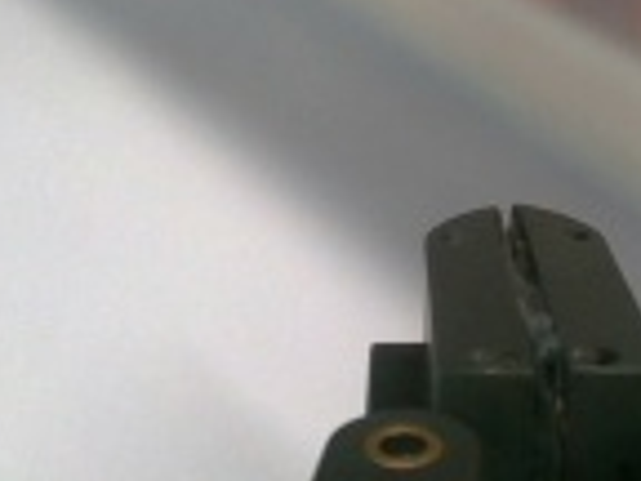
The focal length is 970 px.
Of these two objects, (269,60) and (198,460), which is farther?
(269,60)

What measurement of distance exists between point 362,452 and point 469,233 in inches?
1.77

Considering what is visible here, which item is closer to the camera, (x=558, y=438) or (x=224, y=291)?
(x=558, y=438)

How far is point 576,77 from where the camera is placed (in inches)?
7.89

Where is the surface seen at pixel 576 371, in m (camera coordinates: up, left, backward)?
(-0.011, -0.021, -0.077)

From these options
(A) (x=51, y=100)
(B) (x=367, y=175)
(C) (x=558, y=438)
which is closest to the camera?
(C) (x=558, y=438)

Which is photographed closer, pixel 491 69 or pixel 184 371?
pixel 184 371

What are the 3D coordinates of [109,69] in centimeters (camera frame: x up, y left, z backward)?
(4.0, 4.8, -23.0)

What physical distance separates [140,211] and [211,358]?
0.129ft

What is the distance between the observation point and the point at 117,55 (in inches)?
9.10

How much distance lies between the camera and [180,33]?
0.232 m

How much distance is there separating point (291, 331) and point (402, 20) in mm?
81

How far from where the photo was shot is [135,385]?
18.8 centimetres

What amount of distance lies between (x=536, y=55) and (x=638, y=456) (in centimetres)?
14.5

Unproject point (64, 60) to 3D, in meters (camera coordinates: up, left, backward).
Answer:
(0.042, 0.059, -0.233)

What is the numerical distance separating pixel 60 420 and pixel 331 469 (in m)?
0.127

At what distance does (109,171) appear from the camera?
8.47 inches

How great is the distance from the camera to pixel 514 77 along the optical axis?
0.679ft

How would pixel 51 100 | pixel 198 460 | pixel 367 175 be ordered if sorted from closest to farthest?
pixel 198 460, pixel 367 175, pixel 51 100

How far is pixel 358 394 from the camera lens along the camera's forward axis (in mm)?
180

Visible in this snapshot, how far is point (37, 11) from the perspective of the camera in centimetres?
24.1

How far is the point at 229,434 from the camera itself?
180 mm

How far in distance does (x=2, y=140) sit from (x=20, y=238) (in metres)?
0.027
